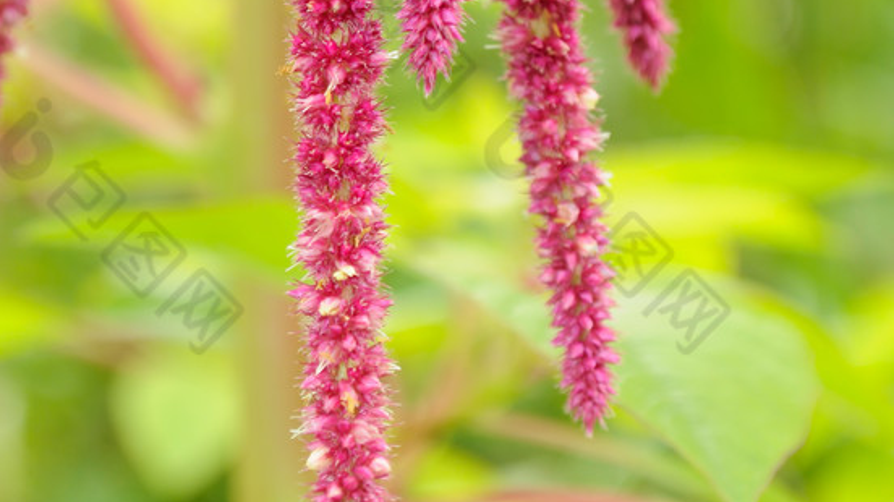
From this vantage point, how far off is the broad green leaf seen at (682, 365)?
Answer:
46.0 cm.
